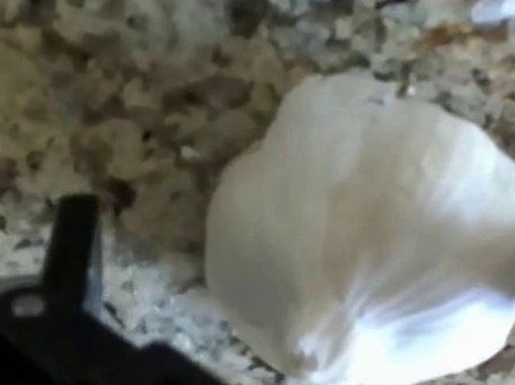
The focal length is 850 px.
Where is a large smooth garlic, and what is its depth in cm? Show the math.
Location: (373, 223)
Edges: (305, 381), (437, 108)
Apparent size = sqrt((437 - 305)^2 + (381 - 108)^2) = 303 px
Actual size: about 5.1 cm
Distance = focal length * actual size / apparent size = 850 * 5.1 / 303 = 14.3 cm
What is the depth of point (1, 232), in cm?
18.1
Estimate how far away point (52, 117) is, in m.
0.17
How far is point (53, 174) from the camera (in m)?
0.17
